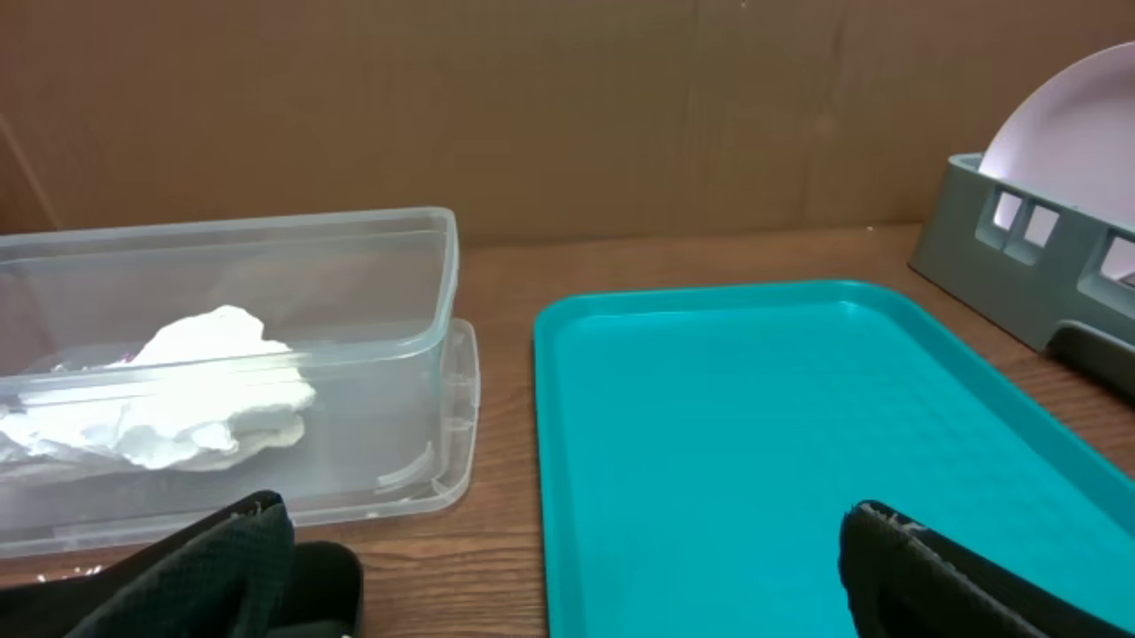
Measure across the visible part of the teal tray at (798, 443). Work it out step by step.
Real size ≈ 31.0 cm
Edge pixels: (540, 464), (1100, 453)
Size in the image = √((1100 − 540)² + (464 − 453)²) = 560 px
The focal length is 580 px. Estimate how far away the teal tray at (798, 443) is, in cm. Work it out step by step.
Depth = focal length × real size ÷ size in the image = 580 × 31.0 ÷ 560 = 32.1 cm
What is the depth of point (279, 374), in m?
0.257
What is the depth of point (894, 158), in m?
0.610
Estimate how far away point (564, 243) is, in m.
0.618
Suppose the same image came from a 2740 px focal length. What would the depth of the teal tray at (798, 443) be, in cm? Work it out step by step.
Depth = focal length × real size ÷ size in the image = 2740 × 31.0 ÷ 560 = 151.7 cm
